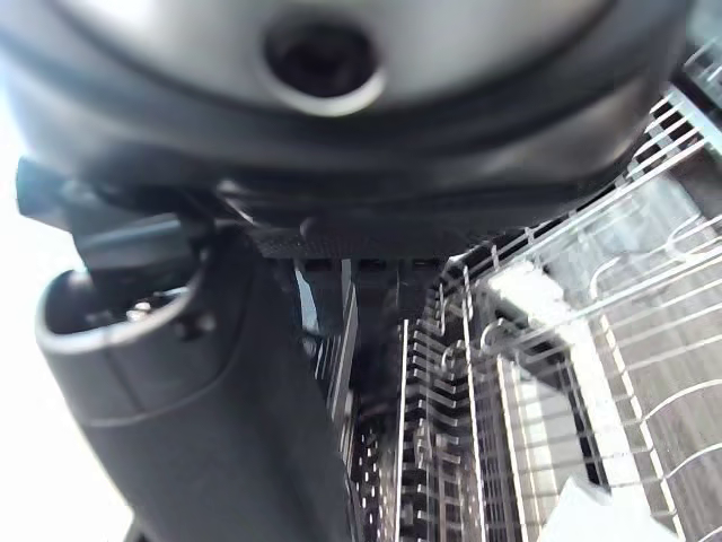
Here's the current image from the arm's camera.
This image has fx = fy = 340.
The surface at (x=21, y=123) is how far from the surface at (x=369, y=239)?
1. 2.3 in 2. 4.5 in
1

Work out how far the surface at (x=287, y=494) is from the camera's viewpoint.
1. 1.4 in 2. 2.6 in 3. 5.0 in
2

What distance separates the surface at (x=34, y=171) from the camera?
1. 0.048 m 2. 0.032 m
1

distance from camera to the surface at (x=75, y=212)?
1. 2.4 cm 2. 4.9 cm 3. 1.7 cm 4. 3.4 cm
2

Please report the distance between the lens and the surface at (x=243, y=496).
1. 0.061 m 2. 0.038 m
1

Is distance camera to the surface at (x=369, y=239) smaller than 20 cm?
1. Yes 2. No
1

